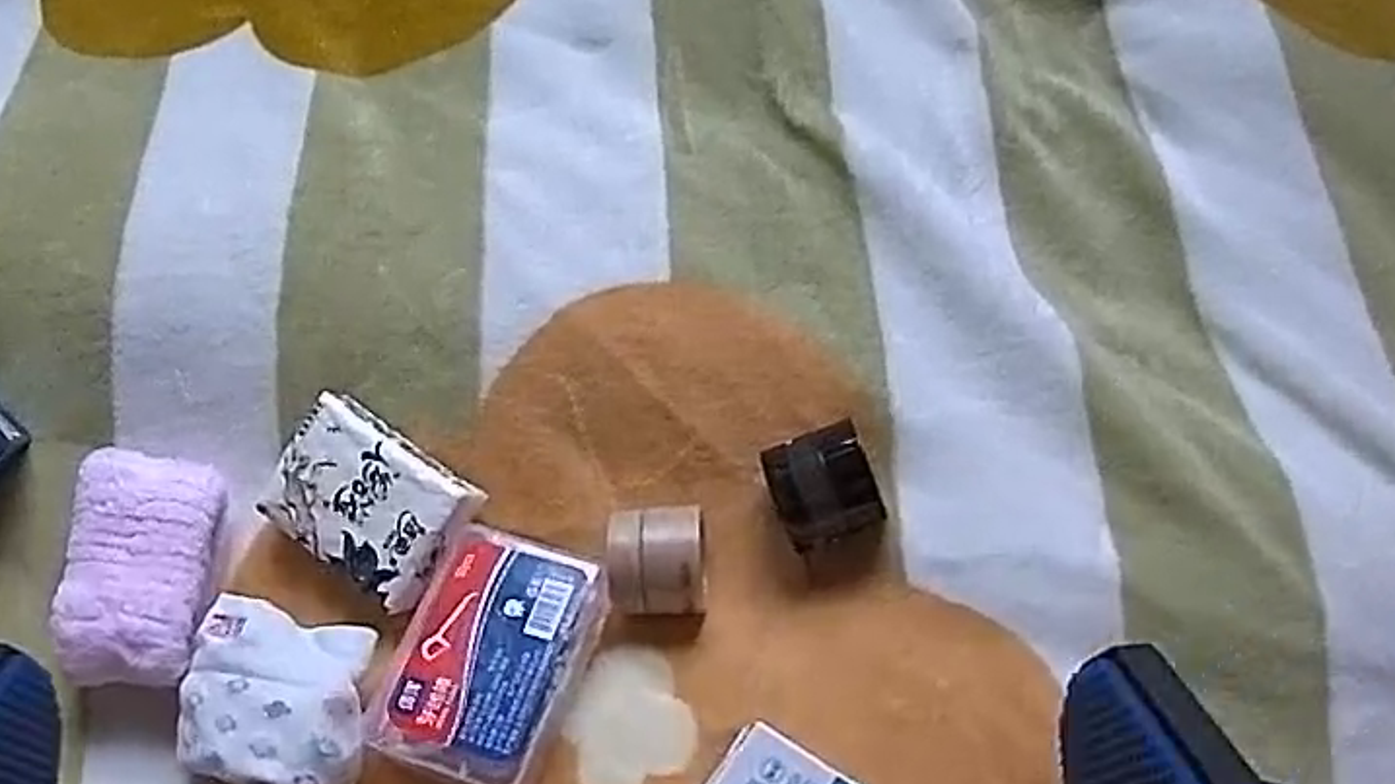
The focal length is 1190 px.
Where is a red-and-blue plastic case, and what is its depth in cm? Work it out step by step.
Pixel: (491, 668)
Endpoints: (435, 779), (544, 546)
Size in the image = sqrt((544 - 435)**2 + (779 - 546)**2) = 257 px
True size ~ 7.6 cm
Distance = focal length * true size / size in the image = 1190 * 7.6 / 257 = 35.2 cm
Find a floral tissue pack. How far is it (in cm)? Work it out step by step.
Pixel: (370, 497)
Endpoints: (321, 562), (410, 442)
Size in the image = sqrt((410 - 321)**2 + (562 - 442)**2) = 149 px
True size ~ 4.9 cm
Distance = focal length * true size / size in the image = 1190 * 4.9 / 149 = 39.1 cm
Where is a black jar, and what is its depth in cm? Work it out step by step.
Pixel: (822, 493)
Endpoints: (803, 435), (842, 545)
Size in the image = sqrt((842 - 803)**2 + (545 - 435)**2) = 117 px
True size ~ 3.6 cm
Distance = focal length * true size / size in the image = 1190 * 3.6 / 117 = 36.6 cm
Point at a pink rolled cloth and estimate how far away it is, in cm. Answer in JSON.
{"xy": [141, 565], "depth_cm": 36.9}
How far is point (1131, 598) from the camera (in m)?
0.33
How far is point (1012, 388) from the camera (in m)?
0.37
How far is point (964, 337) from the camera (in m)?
0.38
